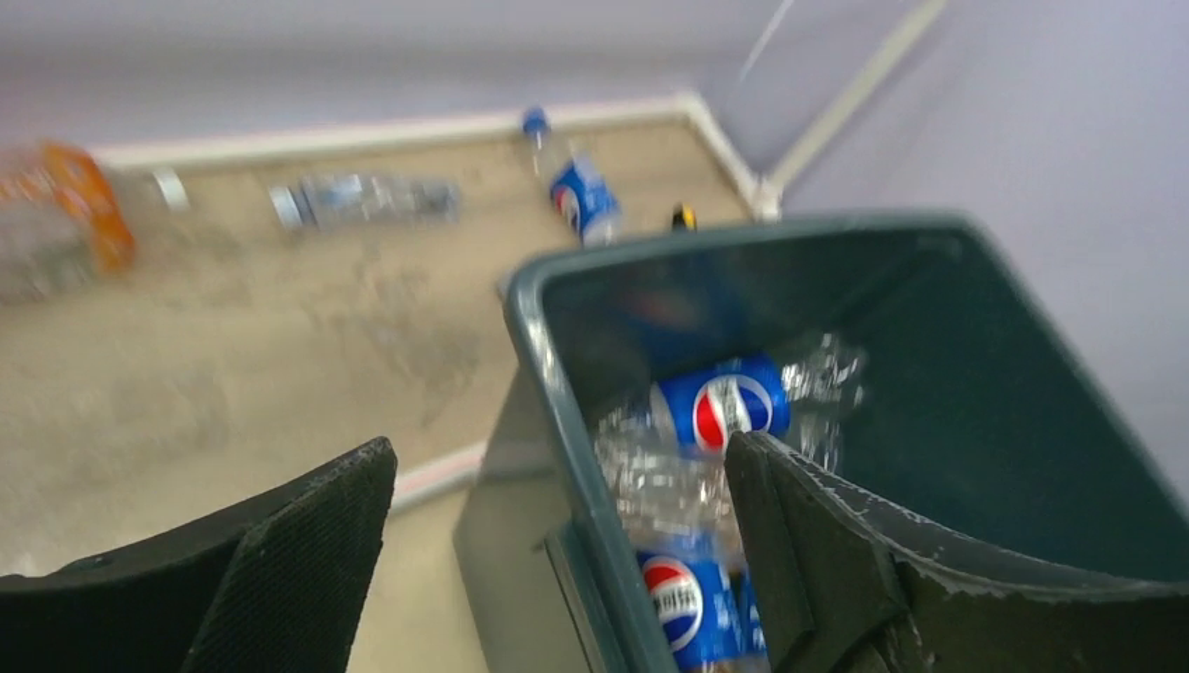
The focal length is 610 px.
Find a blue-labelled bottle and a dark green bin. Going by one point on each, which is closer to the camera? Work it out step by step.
Blue-labelled bottle: pixel (583, 202), depth ≈ 68.3 cm
Dark green bin: pixel (989, 442), depth ≈ 36.7 cm
Comparison: 36.7 < 68.3
Closer: dark green bin
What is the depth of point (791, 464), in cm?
11.6
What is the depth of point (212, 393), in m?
0.48
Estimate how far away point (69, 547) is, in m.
0.40
